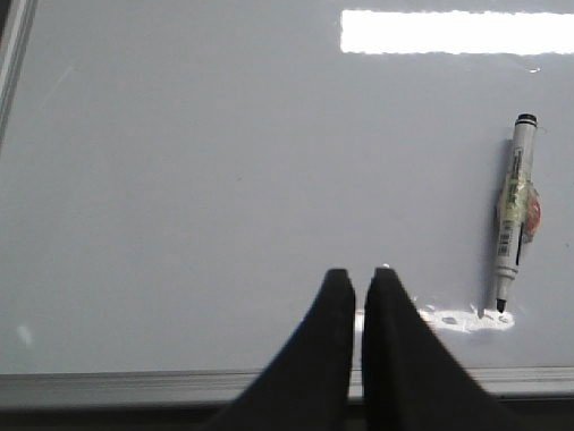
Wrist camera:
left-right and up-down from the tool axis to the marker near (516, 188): 106 mm to the right; 83 mm down.
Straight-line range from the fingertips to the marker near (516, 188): 277 mm.
